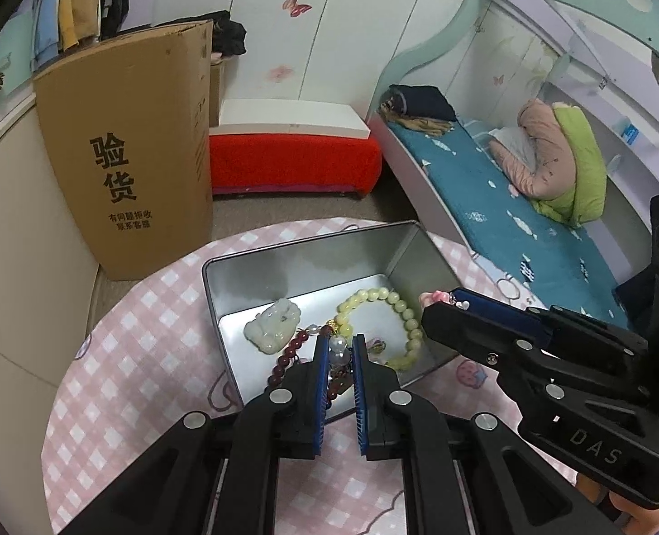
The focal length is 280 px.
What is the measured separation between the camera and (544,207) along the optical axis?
1.048 meters

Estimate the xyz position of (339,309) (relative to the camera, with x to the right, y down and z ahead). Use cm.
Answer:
(0.8, 3.1, 20.7)

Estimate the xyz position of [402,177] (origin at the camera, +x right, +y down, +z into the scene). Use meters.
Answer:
(0.308, -0.383, 1.123)

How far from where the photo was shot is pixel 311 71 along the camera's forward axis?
109.7 centimetres

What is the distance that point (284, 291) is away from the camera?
7.64 inches

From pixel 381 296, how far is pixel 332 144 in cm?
102.0

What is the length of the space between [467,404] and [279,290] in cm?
17.1

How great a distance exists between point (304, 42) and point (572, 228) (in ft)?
5.484

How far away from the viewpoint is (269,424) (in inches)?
2.60

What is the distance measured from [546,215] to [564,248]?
201 millimetres

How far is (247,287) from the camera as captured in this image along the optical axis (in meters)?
0.170

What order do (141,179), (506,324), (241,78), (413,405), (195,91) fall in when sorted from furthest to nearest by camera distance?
1. (241,78)
2. (141,179)
3. (195,91)
4. (506,324)
5. (413,405)

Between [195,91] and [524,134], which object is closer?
[195,91]

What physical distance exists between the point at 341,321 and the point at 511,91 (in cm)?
195.7

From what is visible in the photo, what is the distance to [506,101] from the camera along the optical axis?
4.329 ft

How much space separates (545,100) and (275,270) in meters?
2.183

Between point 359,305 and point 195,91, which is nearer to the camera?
point 359,305

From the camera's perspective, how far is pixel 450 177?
0.977 meters

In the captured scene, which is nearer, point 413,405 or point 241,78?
point 413,405

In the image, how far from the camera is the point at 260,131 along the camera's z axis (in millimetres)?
1008

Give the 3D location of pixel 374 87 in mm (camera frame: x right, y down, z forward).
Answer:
(221, -936, 1223)

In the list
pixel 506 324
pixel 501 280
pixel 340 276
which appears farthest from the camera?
pixel 501 280

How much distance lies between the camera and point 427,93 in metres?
1.109
